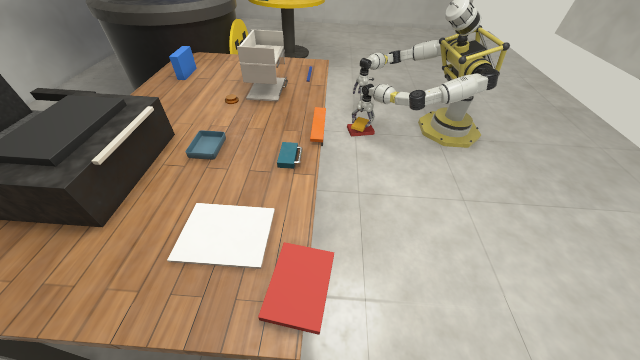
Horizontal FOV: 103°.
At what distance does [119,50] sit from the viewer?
1890 millimetres

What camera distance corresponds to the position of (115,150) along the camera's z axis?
87.4cm

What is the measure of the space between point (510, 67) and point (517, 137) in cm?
199.6

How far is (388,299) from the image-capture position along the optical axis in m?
1.444

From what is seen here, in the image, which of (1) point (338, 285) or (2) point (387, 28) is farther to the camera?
(2) point (387, 28)

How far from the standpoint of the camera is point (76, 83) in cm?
307.6

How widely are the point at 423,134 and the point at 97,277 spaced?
2573 millimetres

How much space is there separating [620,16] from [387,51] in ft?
11.894

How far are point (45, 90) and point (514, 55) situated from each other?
5.744 m

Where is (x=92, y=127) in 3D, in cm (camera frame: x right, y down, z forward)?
(-77.4, -17.9, 87.6)

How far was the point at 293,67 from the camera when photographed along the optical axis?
178.8 cm

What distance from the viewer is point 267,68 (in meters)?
1.314

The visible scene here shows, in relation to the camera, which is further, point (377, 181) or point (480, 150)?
point (480, 150)

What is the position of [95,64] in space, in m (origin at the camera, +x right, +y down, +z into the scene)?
(-3.018, -1.553, 3.463)

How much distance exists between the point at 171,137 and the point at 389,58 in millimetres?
2199

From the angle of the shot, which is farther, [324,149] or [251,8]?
[251,8]

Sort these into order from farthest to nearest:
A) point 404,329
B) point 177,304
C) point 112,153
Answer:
1. point 404,329
2. point 112,153
3. point 177,304

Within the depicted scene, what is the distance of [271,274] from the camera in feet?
2.475

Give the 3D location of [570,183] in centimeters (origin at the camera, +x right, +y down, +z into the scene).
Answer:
(209.1, 2.9, 215.0)

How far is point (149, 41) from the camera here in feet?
5.828

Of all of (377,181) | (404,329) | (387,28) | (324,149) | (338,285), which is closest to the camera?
(404,329)

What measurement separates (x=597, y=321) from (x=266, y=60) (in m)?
2.241

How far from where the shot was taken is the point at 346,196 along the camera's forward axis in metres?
1.968
